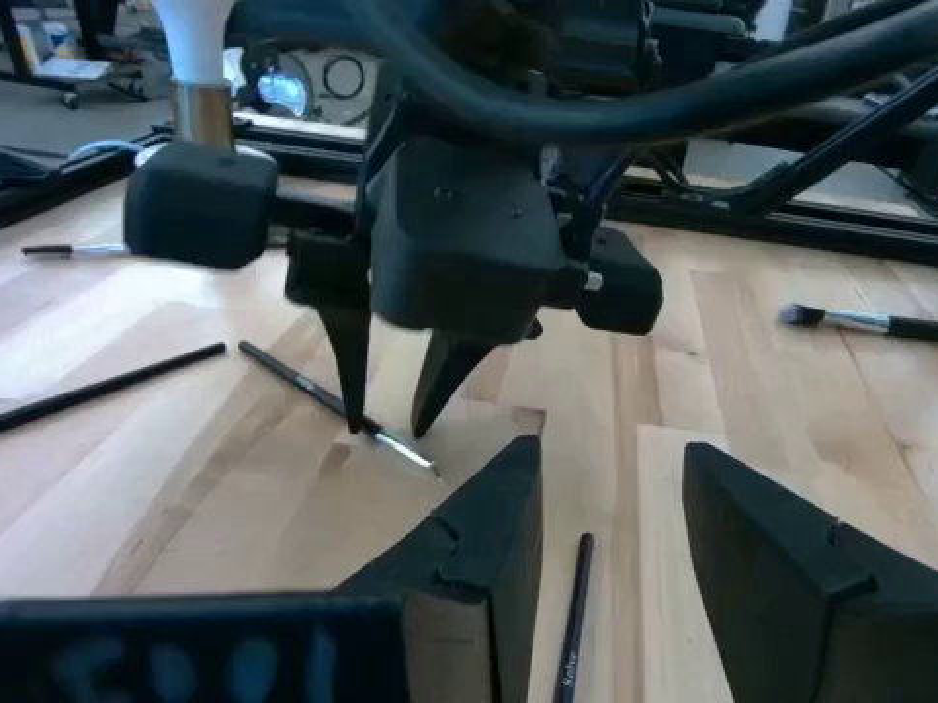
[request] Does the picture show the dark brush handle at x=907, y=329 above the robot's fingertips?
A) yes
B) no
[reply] A)
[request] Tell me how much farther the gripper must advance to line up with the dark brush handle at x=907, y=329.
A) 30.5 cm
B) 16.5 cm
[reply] A)
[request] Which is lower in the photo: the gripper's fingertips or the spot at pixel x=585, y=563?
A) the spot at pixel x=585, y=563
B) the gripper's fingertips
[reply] A)
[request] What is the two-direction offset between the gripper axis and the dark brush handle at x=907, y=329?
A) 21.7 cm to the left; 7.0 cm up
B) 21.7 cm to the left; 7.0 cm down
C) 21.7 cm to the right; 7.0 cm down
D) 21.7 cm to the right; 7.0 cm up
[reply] C)
